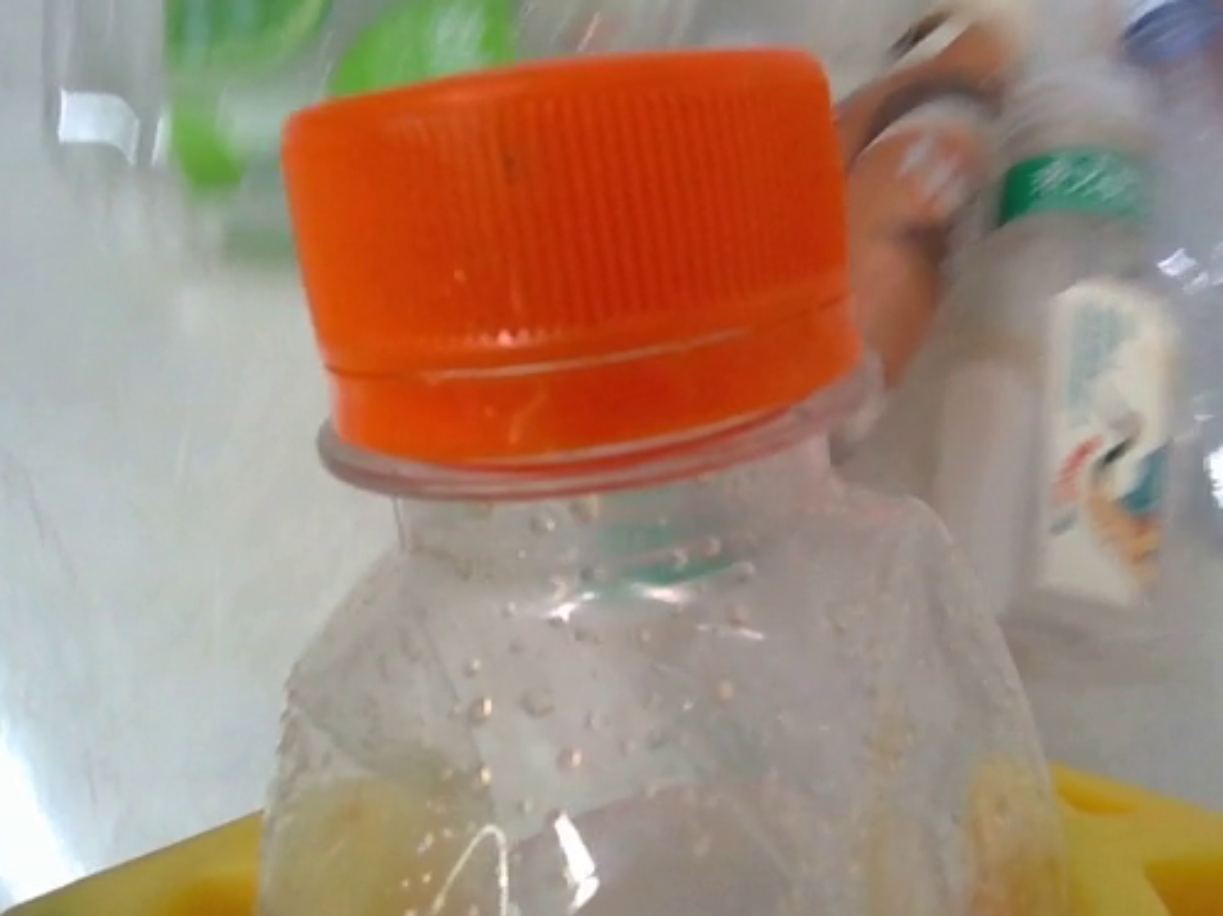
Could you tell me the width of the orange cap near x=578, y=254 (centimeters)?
Approximately 2.6 cm.
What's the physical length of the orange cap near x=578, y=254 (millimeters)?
Looks like 42 mm.
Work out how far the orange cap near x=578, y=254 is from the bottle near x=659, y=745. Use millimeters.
Estimated: 34 mm.
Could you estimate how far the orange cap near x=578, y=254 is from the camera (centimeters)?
Close to 6.5 cm.
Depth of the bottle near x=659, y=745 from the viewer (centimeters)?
It's 6.5 cm away.
